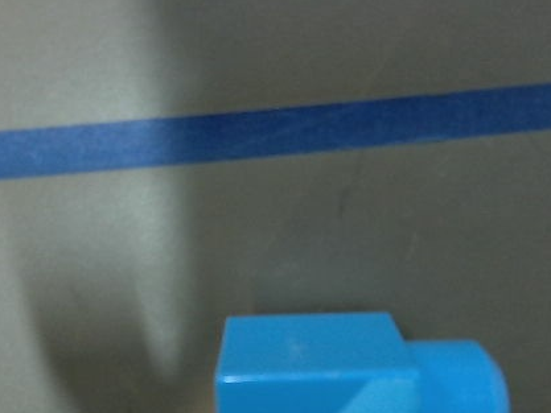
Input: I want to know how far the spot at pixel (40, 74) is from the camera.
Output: 12.9 centimetres
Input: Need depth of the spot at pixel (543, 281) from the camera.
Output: 14.1 centimetres
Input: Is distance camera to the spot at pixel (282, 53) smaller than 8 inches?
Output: yes
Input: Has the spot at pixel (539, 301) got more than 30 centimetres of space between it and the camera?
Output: no
